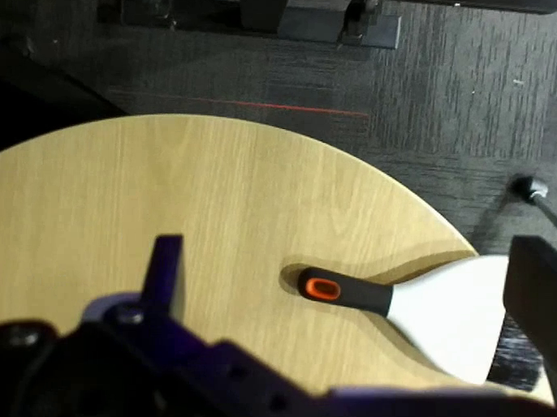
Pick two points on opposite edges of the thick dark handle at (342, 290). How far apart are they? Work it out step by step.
Physical span ≈ 10.3 cm
Opposite edges: (298, 279), (390, 302)
Span in the image = √((390 - 298)² + (302 - 279)²) = 95 px
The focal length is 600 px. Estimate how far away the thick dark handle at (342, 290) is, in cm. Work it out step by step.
Depth = focal length × physical span / span in the image = 600 × 10.3 / 95 = 65.1 cm
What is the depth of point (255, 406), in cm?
8.4
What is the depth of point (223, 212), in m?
0.675
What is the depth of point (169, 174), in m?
0.670
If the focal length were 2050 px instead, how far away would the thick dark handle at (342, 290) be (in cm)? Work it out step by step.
Depth = focal length × physical span / span in the image = 2050 × 10.3 / 95 = 222.3 cm
